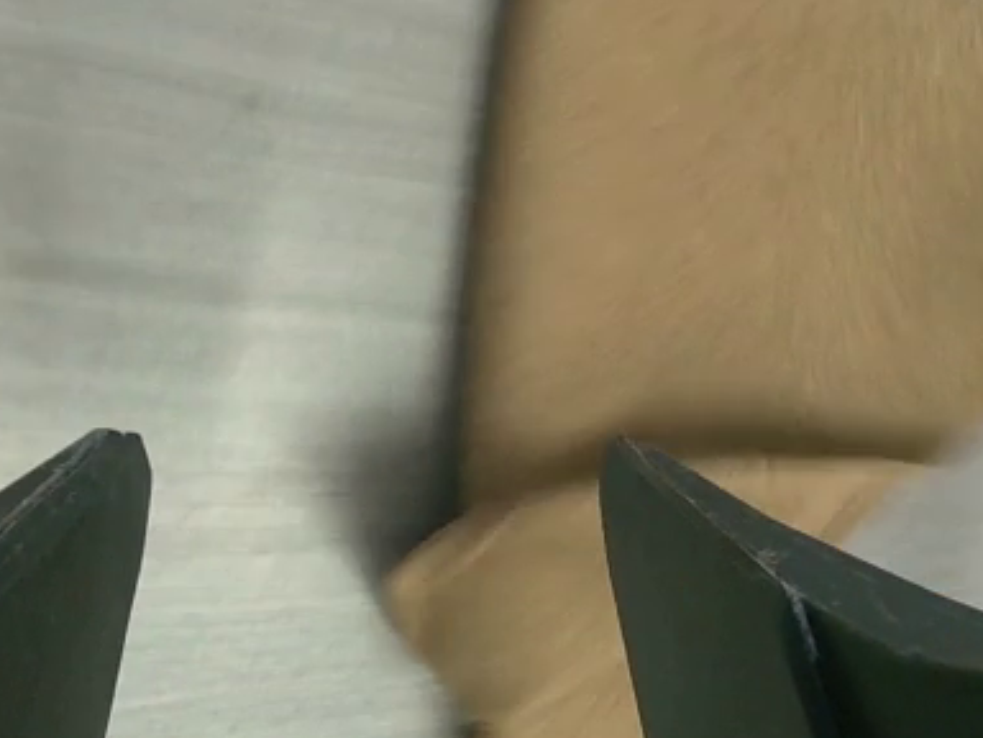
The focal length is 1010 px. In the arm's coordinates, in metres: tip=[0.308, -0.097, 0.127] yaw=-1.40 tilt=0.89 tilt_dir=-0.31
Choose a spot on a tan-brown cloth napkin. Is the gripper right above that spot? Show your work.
Tan-brown cloth napkin: pixel (828, 198)
Going straight down, the gripper lands at: (151, 360)
Gap right in the picture ≈ 0.242 m
Gap up in the picture ≈ 0.039 m
Picture right, in the arm's axes = (cos(yaw), sin(yaw)) = (cos(-1.40), sin(-1.40)) = (0.170, -0.985)
Picture up, in the arm's axes = (-sin(yaw), cos(yaw)) = (0.985, 0.170)
Move = gap right · picture right + gap up · picture up = 0.242 · (0.170, -0.985) + 0.039 · (0.985, 0.170) = (0.080, -0.232) m
New position = tip + move = (0.308, -0.097) + (0.080, -0.232) = (0.388, -0.329) m
Length of the move = √(0.080² + (-0.232)²) = 0.245 m
Lined up (within 0.02 m)? 0.245 ≥ 0.02, so no
